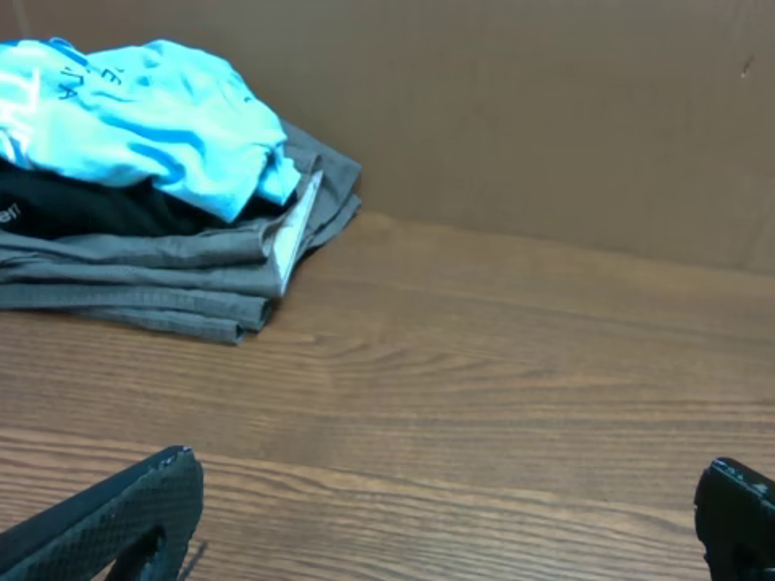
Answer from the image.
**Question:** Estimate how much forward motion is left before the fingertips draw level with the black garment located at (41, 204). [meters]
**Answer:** ~0.262m

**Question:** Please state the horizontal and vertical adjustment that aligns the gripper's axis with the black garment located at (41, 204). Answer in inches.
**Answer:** left by 10.8in and down by 1.0in

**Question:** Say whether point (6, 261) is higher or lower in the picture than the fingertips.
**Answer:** higher

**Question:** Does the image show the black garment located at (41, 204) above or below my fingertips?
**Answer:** above

